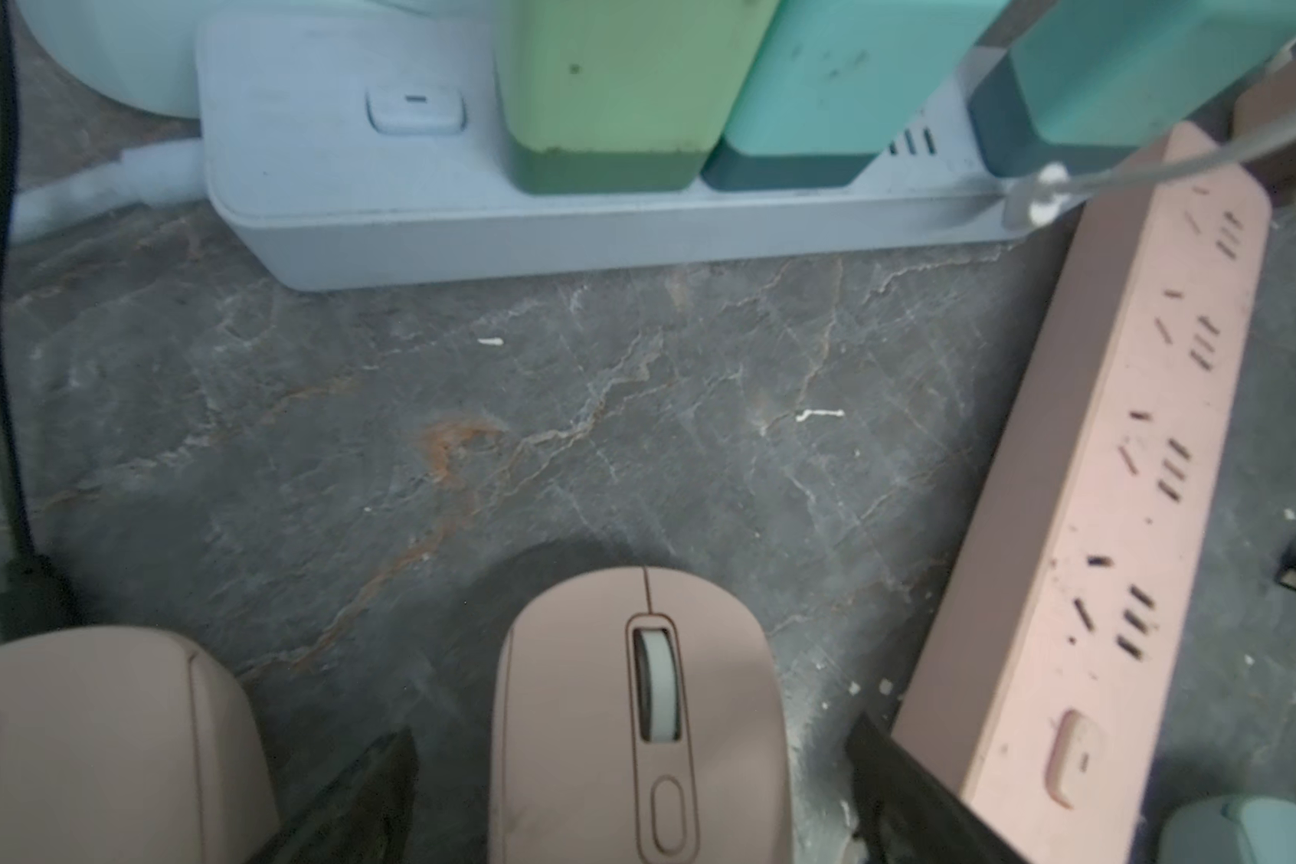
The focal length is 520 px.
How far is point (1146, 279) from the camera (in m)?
0.15
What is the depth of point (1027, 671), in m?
0.11
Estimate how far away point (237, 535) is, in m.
0.11
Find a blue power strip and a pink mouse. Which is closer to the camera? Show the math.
Blue power strip: pixel (616, 231), depth ≈ 11.9 cm
Pink mouse: pixel (639, 741), depth ≈ 9.1 cm
Depths: 9.1 < 11.9
Closer: pink mouse
